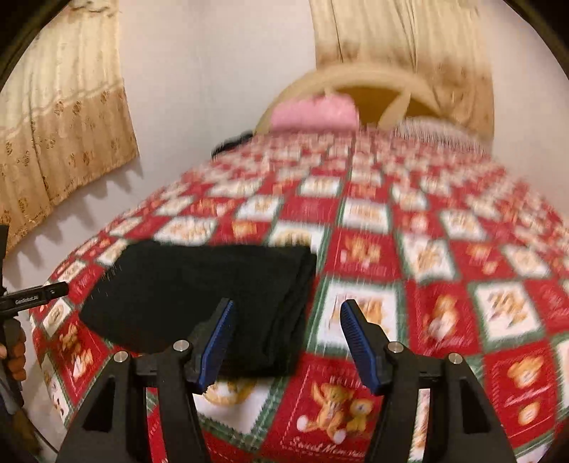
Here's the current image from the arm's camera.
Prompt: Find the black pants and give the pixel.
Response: (199,296)

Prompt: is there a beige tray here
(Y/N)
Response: N

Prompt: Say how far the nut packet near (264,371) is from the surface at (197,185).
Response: not visible

